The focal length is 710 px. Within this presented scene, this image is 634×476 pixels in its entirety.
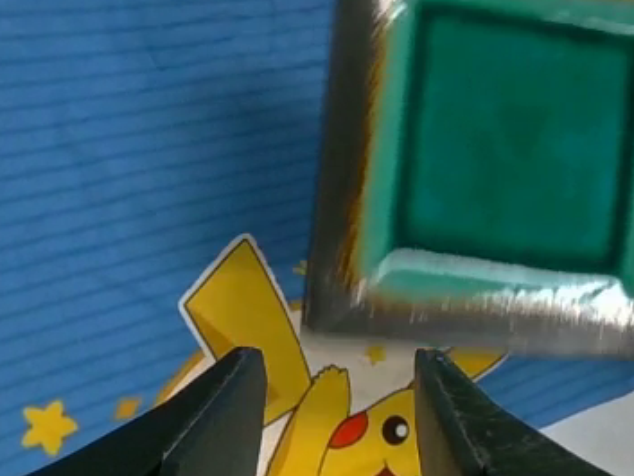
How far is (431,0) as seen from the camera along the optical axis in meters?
0.331

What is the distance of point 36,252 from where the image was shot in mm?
380

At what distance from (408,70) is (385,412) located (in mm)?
220

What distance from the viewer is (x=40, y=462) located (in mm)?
365

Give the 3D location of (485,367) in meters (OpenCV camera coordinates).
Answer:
(0.117, 0.090, 0.477)

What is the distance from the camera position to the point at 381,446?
43.9cm

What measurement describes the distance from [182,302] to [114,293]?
38 millimetres

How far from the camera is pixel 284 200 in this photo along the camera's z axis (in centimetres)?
43.5

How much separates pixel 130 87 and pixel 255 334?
15.8cm

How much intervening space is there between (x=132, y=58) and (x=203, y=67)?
1.62 inches

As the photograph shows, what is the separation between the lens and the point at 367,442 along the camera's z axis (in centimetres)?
43.5

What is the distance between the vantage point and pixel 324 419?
1.400 ft

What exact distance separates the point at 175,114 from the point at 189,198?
1.95 inches

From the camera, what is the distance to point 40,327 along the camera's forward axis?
0.375m

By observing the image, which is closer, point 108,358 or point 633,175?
point 633,175

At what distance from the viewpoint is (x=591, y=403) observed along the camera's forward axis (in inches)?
19.79

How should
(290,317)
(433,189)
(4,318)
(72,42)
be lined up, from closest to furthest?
(433,189), (4,318), (72,42), (290,317)

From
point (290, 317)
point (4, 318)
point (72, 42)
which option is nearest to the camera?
point (4, 318)

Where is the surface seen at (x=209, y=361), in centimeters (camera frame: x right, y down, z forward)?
(-6.2, 7.2, 40.6)

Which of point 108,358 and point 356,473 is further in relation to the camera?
point 356,473

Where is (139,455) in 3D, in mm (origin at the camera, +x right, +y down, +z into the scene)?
(-22, 27, 88)

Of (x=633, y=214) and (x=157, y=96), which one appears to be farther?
(x=157, y=96)

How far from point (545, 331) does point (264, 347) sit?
165 millimetres
